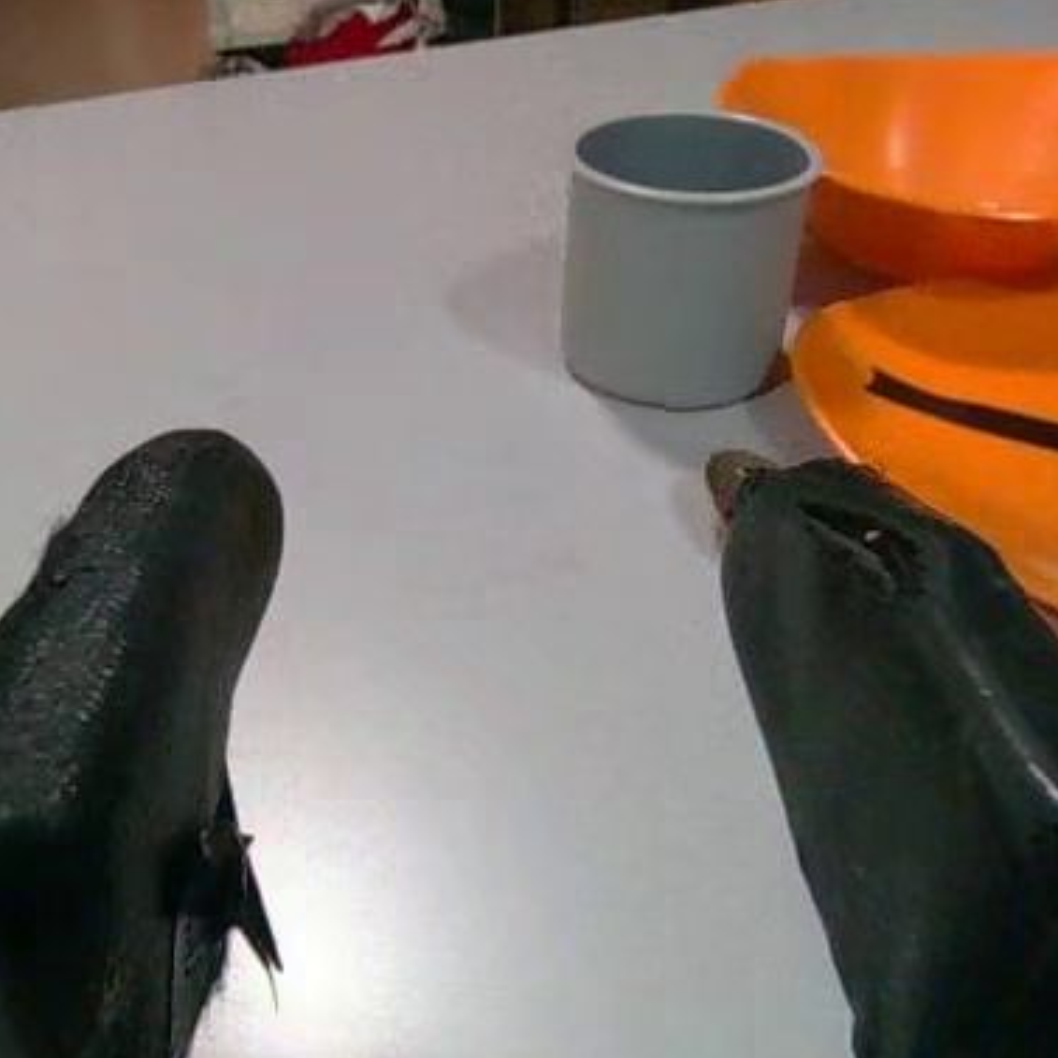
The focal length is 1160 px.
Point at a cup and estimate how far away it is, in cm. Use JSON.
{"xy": [686, 200], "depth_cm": 34.7}
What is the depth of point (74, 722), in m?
0.061
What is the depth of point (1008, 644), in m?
0.066
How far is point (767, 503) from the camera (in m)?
0.093
